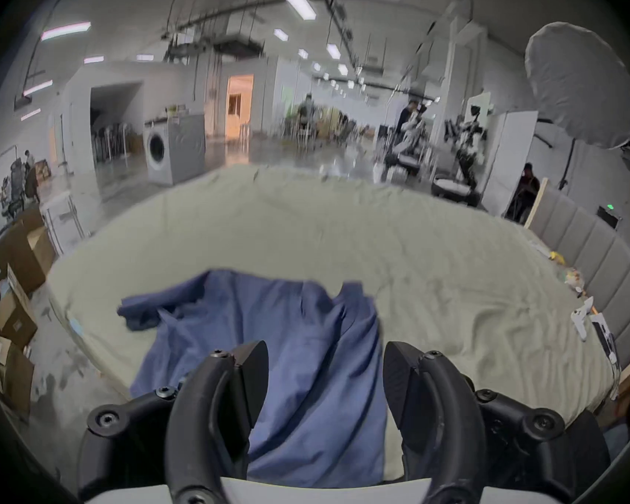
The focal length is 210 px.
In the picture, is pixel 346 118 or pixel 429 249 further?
pixel 346 118

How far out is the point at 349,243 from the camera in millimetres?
498

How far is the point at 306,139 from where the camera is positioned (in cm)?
506.1

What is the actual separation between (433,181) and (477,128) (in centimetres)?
99.2

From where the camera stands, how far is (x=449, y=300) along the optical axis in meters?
0.364

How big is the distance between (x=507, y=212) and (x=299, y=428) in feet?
10.861

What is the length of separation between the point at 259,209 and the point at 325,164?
3.462 metres

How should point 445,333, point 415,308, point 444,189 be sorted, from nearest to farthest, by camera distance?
point 445,333 → point 415,308 → point 444,189

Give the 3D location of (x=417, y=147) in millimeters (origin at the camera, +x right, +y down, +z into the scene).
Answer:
(2031, -2096, 3544)

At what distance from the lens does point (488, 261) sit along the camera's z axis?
1.689 ft

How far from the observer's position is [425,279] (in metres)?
0.412

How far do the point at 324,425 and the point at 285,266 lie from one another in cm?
28.7

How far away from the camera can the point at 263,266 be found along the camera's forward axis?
0.403 meters

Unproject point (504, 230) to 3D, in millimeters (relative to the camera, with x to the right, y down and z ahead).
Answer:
(966, -112, 781)

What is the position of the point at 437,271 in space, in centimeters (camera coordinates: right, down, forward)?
(28.9, 4.6, 44.2)

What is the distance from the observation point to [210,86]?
5.022 meters

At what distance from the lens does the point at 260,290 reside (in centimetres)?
33.7

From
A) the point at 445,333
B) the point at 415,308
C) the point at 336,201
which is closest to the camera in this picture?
the point at 445,333

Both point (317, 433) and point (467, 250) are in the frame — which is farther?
point (467, 250)

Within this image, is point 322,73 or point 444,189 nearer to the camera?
point 444,189

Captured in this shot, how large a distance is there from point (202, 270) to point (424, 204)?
88.8 centimetres

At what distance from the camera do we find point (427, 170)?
12.592 ft

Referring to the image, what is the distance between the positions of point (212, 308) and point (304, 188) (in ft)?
2.031
